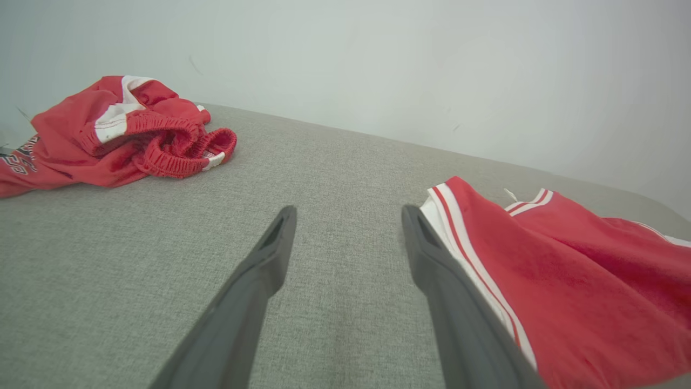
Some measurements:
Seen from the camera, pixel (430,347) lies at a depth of 171 millimeters.
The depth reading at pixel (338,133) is 420 millimeters.
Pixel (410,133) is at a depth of 624 millimeters.
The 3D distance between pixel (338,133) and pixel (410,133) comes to 270 millimeters.
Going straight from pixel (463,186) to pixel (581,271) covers 112 millimeters.
